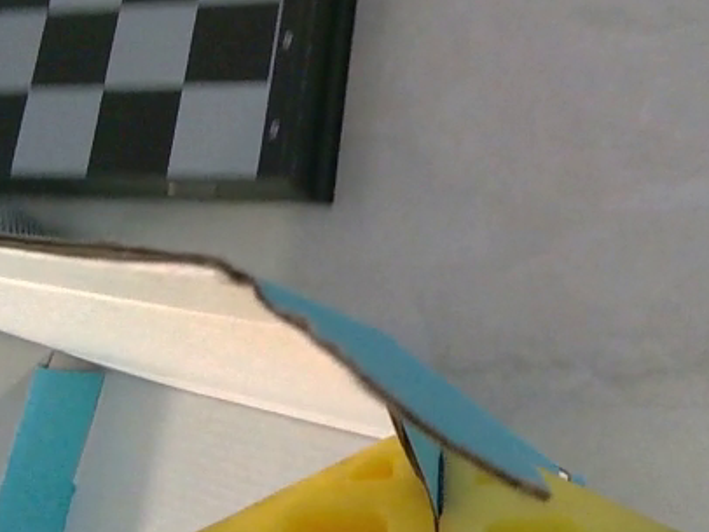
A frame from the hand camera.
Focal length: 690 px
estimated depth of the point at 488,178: 28.7 centimetres
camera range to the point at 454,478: 7.9 centimetres
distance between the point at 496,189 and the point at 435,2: 9.6 centimetres
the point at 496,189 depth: 28.5 centimetres
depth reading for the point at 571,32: 28.6 centimetres
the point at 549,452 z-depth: 26.0 centimetres
